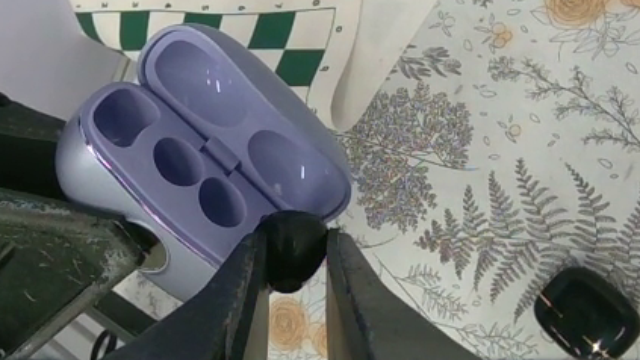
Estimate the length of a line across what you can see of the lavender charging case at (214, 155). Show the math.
Physical size ≈ 4.9 cm
Edge pixels: (141, 225), (287, 86)
Apparent size = √((287 − 141)² + (225 − 86)²) = 202 px
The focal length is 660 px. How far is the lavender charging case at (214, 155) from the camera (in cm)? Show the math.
Depth = focal length × physical size ÷ apparent size = 660 × 4.9 ÷ 202 = 16.0 cm
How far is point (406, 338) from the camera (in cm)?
8.6
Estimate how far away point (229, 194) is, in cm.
16.0
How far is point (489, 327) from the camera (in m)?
0.41
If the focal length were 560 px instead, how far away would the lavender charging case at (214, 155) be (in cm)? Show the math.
Depth = focal length × physical size ÷ apparent size = 560 × 4.9 ÷ 202 = 13.6 cm
